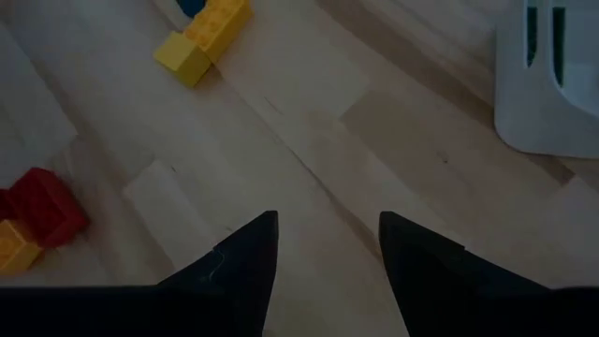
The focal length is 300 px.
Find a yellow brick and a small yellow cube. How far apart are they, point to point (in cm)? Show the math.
Yellow brick: pixel (180, 55), depth ≈ 25.4 cm
Small yellow cube: pixel (20, 249), depth ≈ 24.1 cm
Offset in the image plane ≈ 20.2 cm
Depth offset = 25.4 - 24.1 = 1.3 cm
Distance = sqrt(offset in the image plane^2 + depth offset^2) = sqrt(20.2^2 + 1.3^2) = 20.2 cm
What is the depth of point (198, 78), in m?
0.28
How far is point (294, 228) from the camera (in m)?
0.24
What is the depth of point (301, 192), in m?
0.24
